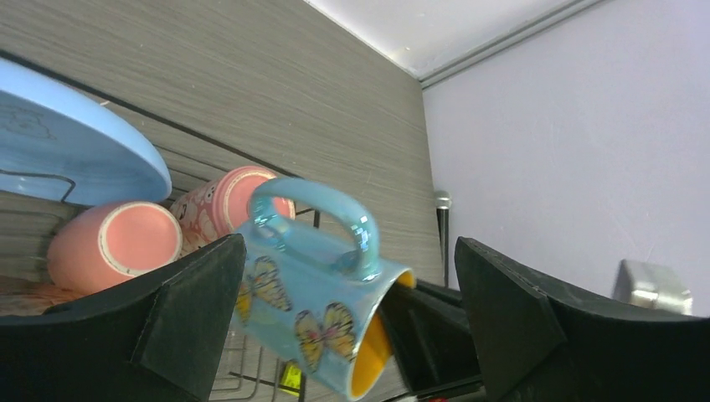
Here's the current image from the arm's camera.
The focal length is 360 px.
What depth does the camera see the point at x=679, y=56 at in cm? Format: JSON
Answer: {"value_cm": 62.5}
Please tell me the depth of the point at x=586, y=301 as seen from the camera. (in cm) Format: JSON
Answer: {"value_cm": 7.9}
Please tell me the depth of the point at x=594, y=210 as seen from the camera. (in cm) Format: JSON
Answer: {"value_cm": 67.5}
How long would a straight line from the point at x=597, y=211 to the point at x=624, y=164 be in cm? Format: JSON
Answer: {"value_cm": 9.6}
If I'm looking through this camera, how far away is the point at x=624, y=164 in cm? Format: JSON
Answer: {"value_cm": 65.5}
What's the straight distance from the point at x=594, y=210 over to the point at x=586, y=301 in cm? Format: JSON
Answer: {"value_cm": 71.8}
Checking: how far is the point at x=679, y=56 from the point at x=181, y=334 in cm? Format: JSON
Answer: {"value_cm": 85.9}
